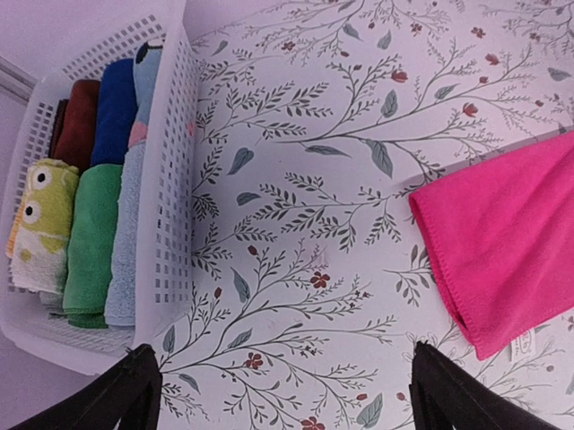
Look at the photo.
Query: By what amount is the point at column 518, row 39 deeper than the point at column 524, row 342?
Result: about 53 mm
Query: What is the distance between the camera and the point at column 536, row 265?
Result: about 176 mm
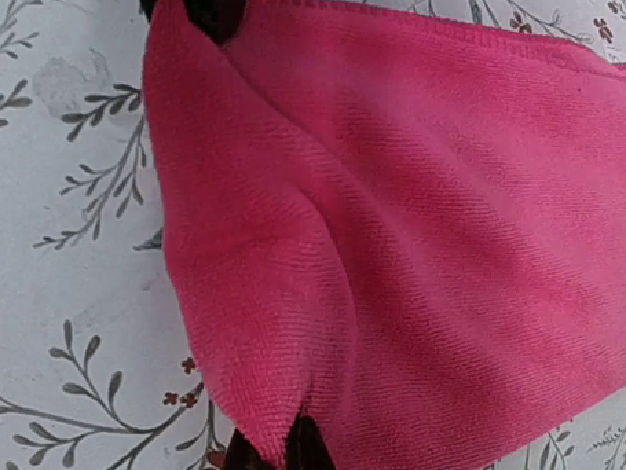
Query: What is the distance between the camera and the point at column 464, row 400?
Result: about 130 mm
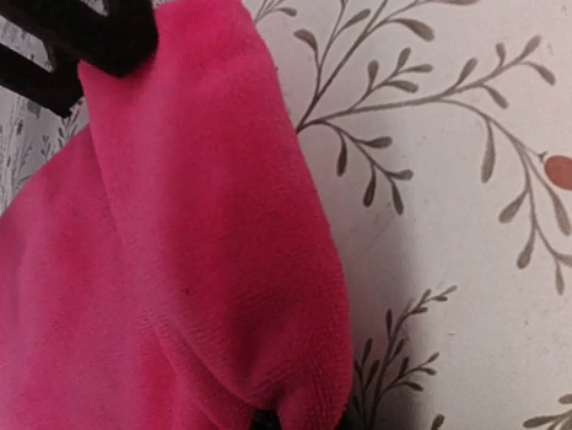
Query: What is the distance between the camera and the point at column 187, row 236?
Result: about 89 mm
